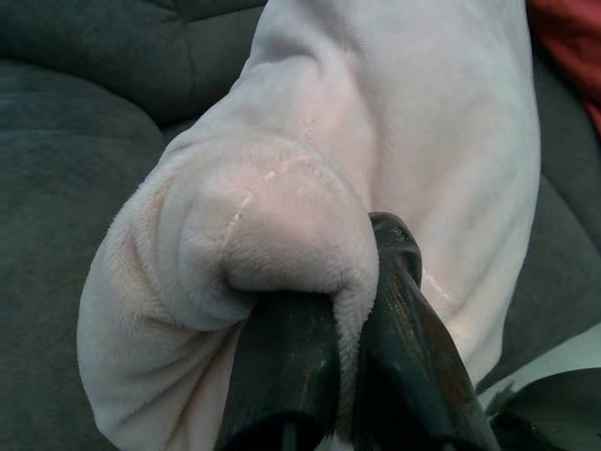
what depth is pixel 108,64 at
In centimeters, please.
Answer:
I'd say 48.0cm.
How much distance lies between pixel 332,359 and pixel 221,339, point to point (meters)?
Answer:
I get 0.041m.
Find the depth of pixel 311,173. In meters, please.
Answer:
It's roughly 0.064m from the lens.
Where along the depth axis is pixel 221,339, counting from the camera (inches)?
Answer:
Depth: 3.5in.
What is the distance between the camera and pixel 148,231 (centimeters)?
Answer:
Estimated at 7.1cm.
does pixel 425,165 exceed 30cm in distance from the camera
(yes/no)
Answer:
no
